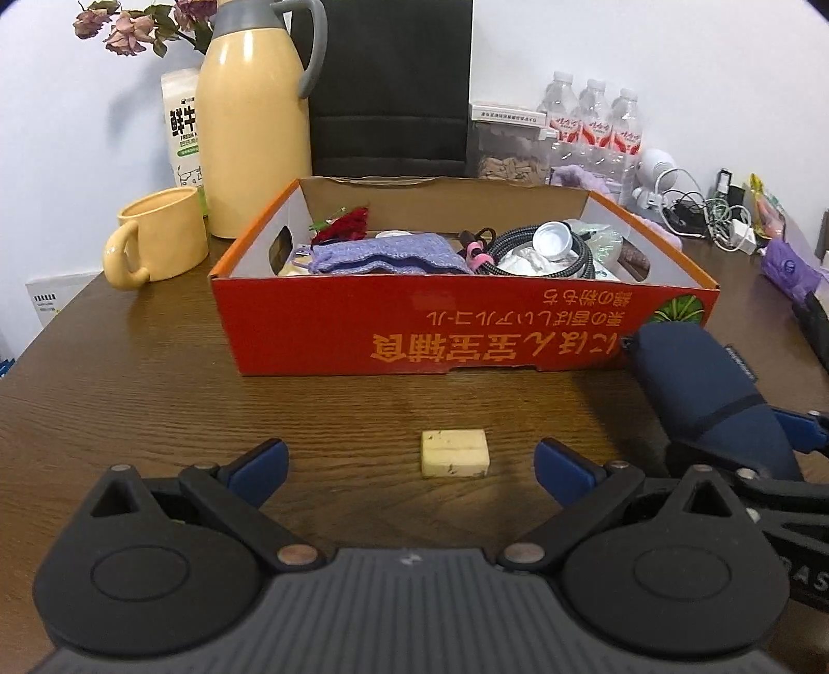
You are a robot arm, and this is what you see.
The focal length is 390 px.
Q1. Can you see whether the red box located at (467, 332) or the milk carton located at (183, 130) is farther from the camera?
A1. The milk carton

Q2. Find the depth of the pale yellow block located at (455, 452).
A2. Approximately 17.9 centimeters

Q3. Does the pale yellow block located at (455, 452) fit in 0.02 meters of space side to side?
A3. No

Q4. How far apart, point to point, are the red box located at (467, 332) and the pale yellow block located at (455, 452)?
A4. Approximately 7.0 centimeters

